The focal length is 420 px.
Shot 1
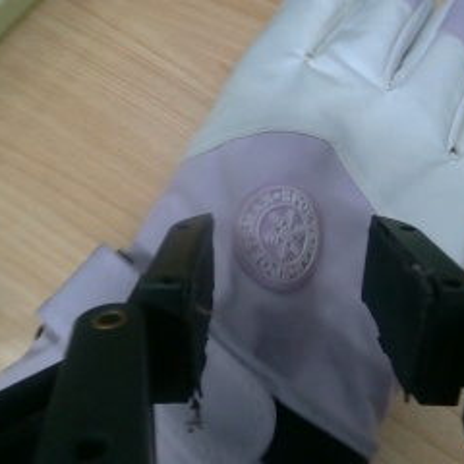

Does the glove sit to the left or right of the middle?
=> right
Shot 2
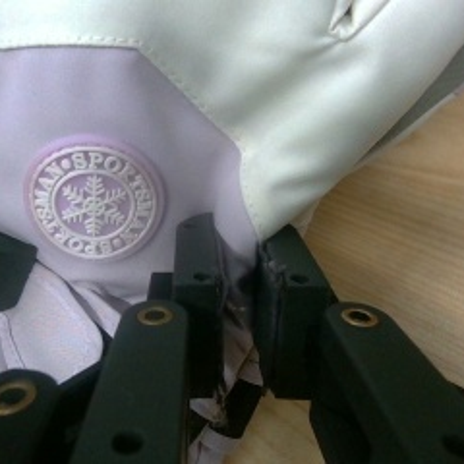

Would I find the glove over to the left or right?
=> left
